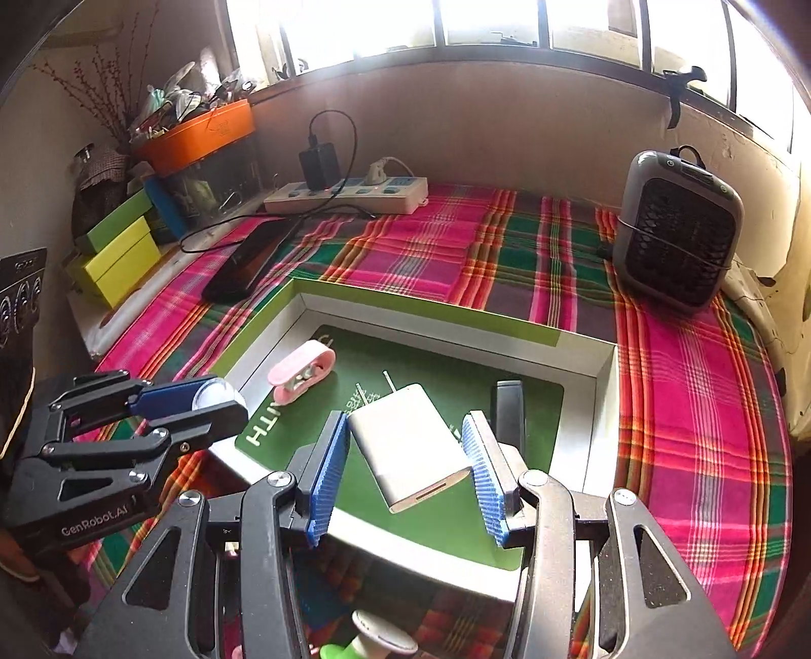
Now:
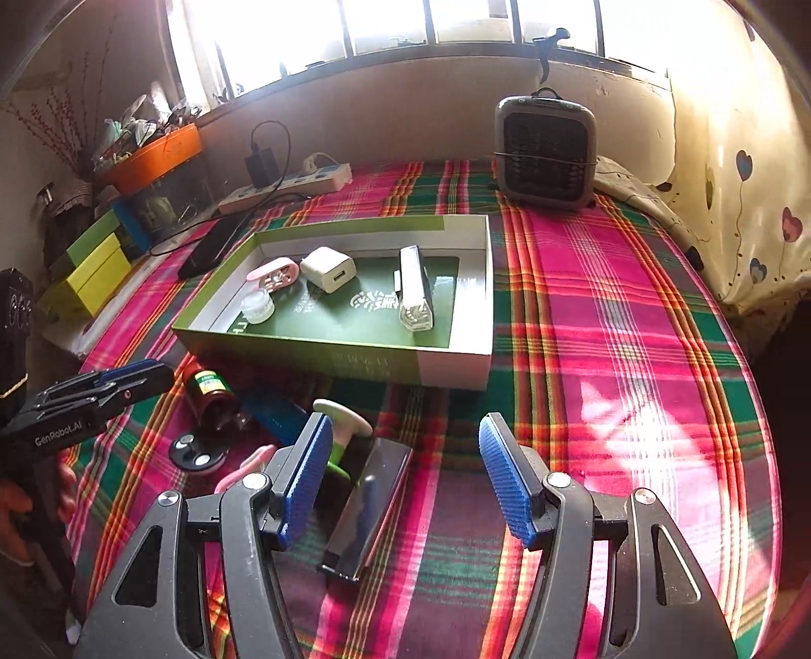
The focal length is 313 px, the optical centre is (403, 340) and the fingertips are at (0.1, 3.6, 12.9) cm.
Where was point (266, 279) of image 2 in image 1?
[296, 377]
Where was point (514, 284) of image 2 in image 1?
[621, 445]
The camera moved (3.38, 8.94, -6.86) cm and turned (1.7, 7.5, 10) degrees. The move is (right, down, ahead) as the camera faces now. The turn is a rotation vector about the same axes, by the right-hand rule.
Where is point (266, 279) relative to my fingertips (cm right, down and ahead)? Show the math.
Match in image 1: (296, 377)
Lens distortion: small
Corrected for the turn = (296, 377) rotated by (-1.7, -7.5, -10) degrees = (257, 412)
Parallax in y = 412 - 279 = 133 px
Pixels from centre = 412 - 340 = 72 px
Depth = (focal length * move down - pixels from centre * move ahead) / parallax = (313 * 8.94 - 72 * (-6.86)) / 133 = (2798.22 - (-493.92)) / 133 = 3292.14 / 133 = 24.8 cm
Right of the camera: about -11.7 cm
Down from the camera: about -5.3 cm
From the fingertips = (right, down, depth) - fingertips = (-11.7, -5.3, 24.8) - (0.1, 3.6, 12.9) = (-11.8, -8.9, 11.9) cm
Between the fingers? no
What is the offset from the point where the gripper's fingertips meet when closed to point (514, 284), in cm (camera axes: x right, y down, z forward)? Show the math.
Match in image 1: (621, 445)
Lens distortion: too large to triangulate
Depth: about 23.0 cm
Right of the camera: about 8.7 cm
Down from the camera: about -4.4 cm
From the fingertips = (right, down, depth) - fingertips = (8.7, -4.4, 23.0) - (0.1, 3.6, 12.9) = (8.6, -8.0, 10.1) cm
Between the fingers? no
